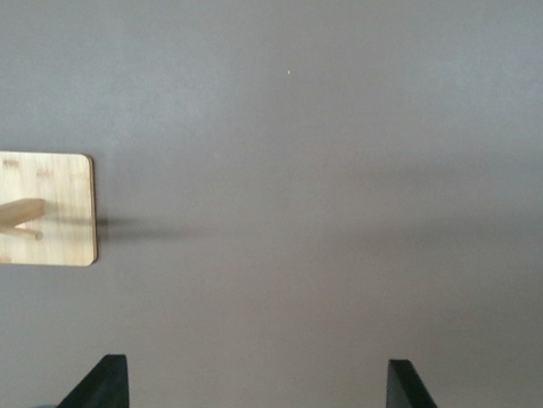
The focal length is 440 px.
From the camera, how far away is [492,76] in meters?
0.601

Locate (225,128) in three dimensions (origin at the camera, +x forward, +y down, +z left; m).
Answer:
(0.618, -0.105, 0.063)

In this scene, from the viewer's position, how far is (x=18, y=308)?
2.186 ft

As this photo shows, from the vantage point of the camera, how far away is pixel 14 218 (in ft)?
1.819

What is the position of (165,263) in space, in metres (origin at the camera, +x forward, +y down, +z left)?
(0.652, 0.088, 0.155)

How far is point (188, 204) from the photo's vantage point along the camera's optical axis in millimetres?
636

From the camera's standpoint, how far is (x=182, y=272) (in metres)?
0.653

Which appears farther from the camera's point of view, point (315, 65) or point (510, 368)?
point (510, 368)

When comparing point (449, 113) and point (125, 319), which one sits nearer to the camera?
point (449, 113)

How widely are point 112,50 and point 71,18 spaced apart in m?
0.066

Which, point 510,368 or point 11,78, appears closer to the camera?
point 11,78

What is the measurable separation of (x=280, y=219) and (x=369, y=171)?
144 mm

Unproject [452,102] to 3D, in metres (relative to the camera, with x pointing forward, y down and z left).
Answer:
(0.607, -0.142, -0.252)

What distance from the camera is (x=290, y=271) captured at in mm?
651

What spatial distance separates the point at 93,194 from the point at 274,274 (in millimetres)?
284

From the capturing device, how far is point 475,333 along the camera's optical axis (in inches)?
26.10

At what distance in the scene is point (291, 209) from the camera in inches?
25.02

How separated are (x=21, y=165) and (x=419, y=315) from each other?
0.616 m

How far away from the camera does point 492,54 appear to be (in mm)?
596

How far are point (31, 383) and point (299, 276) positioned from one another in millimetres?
452

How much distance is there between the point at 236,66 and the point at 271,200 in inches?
7.43
